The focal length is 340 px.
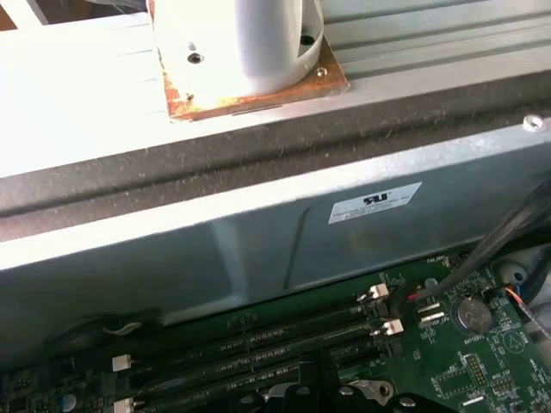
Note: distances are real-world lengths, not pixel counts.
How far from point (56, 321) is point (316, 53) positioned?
269mm

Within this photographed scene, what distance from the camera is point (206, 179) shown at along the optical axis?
2.64 inches

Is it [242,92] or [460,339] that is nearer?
[460,339]

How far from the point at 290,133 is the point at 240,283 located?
10.3 cm

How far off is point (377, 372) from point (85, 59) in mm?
351

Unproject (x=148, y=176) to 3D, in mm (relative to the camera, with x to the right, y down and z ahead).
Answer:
(-24, -7, 65)

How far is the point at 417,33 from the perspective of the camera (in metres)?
0.338

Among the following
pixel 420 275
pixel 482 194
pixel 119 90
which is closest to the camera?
pixel 482 194

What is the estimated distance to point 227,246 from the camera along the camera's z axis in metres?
0.116

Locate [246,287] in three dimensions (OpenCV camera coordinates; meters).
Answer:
(-0.015, 0.038, 0.168)

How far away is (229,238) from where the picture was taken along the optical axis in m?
0.111

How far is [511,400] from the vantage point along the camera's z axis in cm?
18.5

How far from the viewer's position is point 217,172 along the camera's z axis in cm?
6.8

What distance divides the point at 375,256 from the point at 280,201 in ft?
0.439

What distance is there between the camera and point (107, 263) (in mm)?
105

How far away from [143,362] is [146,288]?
0.239 ft

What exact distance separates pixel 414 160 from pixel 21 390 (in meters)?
0.223

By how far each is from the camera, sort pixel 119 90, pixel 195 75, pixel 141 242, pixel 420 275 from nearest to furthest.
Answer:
pixel 141 242 → pixel 420 275 → pixel 195 75 → pixel 119 90

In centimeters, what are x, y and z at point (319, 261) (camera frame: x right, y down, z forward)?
(2.1, 2.4, 16.2)

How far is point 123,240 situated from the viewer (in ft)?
0.203

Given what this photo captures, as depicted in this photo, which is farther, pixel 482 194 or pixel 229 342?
pixel 229 342

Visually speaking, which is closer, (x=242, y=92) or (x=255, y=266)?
(x=255, y=266)

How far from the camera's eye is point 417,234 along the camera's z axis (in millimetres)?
167
